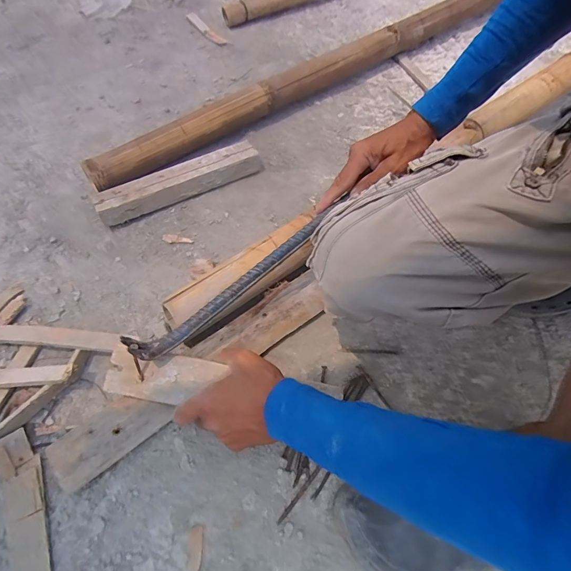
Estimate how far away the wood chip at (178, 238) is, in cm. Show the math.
Edges: (162, 239), (192, 239)
Real size ≈ 5.1 cm
Size in pixels = 192 - 162 = 30 px
Focal length ≈ 370 px
Distance = focal length × real size / size in pixels = 370 × 5.1 / 30 = 62.9 cm
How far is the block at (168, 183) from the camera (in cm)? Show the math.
Edges: (97, 214), (258, 153)
Real size ≈ 31.0 cm
Size in pixels = √((258 - 97)² + (214 - 153)²) = 172 px
Distance = focal length × real size / size in pixels = 370 × 31.0 / 172 = 66.7 cm
